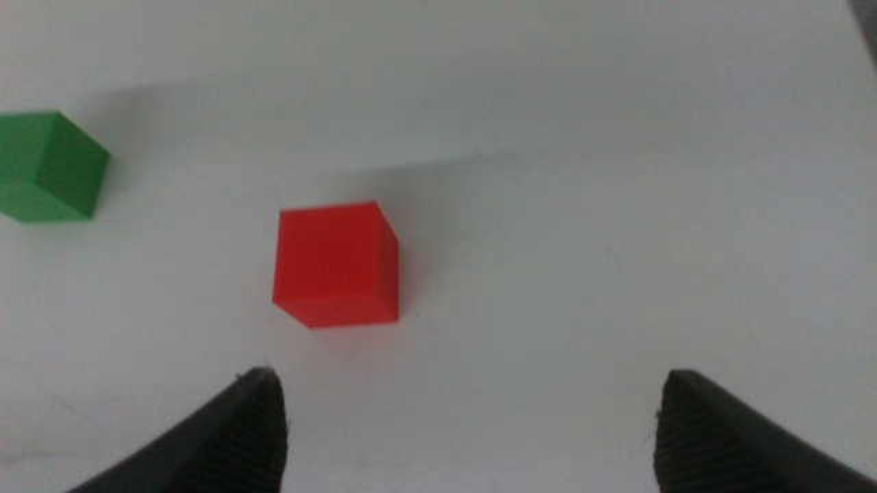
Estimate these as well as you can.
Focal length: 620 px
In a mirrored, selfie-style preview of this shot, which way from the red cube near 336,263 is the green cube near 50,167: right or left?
right
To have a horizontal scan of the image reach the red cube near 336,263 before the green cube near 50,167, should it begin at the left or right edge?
right
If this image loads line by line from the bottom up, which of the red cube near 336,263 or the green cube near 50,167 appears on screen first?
the red cube
